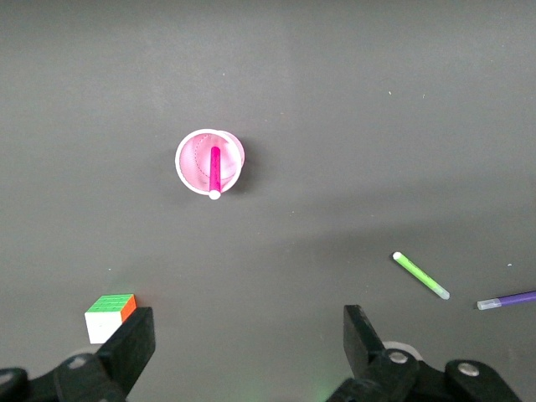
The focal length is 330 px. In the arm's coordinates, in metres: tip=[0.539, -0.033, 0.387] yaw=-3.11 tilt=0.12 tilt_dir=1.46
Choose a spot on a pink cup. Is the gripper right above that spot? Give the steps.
Pink cup: at (193, 158)
Where the gripper would land: (268, 194)
Offset right in the picture: about -0.115 m
Offset up in the picture: about 0.064 m
Picture right, in the arm's axes = (cos(yaw), sin(yaw)) = (cos(-3.11), sin(-3.11)) = (-1.000, -0.032)
Picture up, in the arm's axes = (-sin(yaw), cos(yaw)) = (0.032, -1.000)
Move = offset right * picture right + offset up * picture up = -0.115 * (-1.000, -0.032) + 0.064 * (0.032, -1.000) = (0.117, -0.060) m
Target = tip + move = (0.539, -0.033) + (0.117, -0.060) = (0.656, -0.093) m
Length of the move = sqrt(0.117^2 + (-0.060)^2) = 0.131 m
Lined up (within 0.02 m)? 0.131 >= 0.02, so no
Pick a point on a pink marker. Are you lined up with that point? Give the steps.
Pink marker: at (214, 188)
Where the gripper would land: (268, 194)
Offset right in the picture: about -0.069 m
Offset up in the picture: about 0.028 m
Picture right, in the arm's axes = (cos(yaw), sin(yaw)) = (cos(-3.11), sin(-3.11)) = (-1.000, -0.032)
Picture up, in the arm's axes = (-sin(yaw), cos(yaw)) = (0.032, -1.000)
Move = offset right * picture right + offset up * picture up = -0.069 * (-1.000, -0.032) + 0.028 * (0.032, -1.000) = (0.070, -0.026) m
Target = tip + move = (0.539, -0.033) + (0.070, -0.026) = (0.609, -0.059) m
Length of the move = sqrt(0.070^2 + (-0.026)^2) = 0.075 m
Lined up (within 0.02 m)? 0.075 >= 0.02, so no
